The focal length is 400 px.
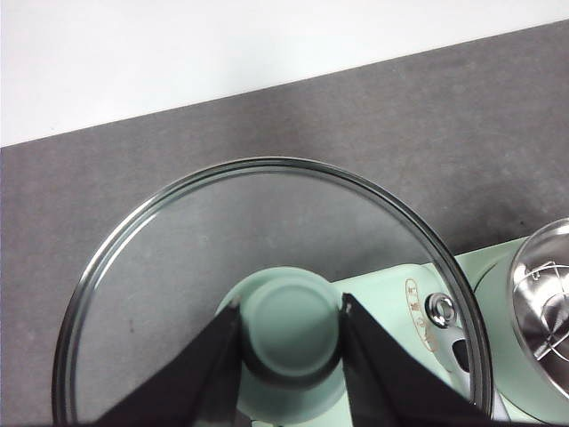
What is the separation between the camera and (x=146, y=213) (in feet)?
0.538

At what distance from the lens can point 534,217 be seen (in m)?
0.477

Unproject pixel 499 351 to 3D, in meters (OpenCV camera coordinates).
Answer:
(0.165, 0.109, 0.322)

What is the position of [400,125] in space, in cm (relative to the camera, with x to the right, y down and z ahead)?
(14.5, -11.7, 53.7)

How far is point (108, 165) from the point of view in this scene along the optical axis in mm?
525

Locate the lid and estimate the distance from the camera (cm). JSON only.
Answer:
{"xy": [268, 294], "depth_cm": 11.0}

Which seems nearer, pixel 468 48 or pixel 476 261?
pixel 476 261

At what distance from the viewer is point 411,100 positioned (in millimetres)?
554

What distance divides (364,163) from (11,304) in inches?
17.38

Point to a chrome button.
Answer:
[440,308]

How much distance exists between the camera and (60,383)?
0.138 metres

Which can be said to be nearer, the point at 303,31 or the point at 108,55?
the point at 108,55

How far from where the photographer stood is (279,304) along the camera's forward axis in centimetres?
10.9

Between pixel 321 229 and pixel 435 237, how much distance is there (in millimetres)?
302

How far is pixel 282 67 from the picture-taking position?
555mm

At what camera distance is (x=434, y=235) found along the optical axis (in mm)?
170

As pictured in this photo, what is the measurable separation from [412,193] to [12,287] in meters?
0.477

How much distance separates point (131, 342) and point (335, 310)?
1.255 ft

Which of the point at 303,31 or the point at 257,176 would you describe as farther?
the point at 303,31
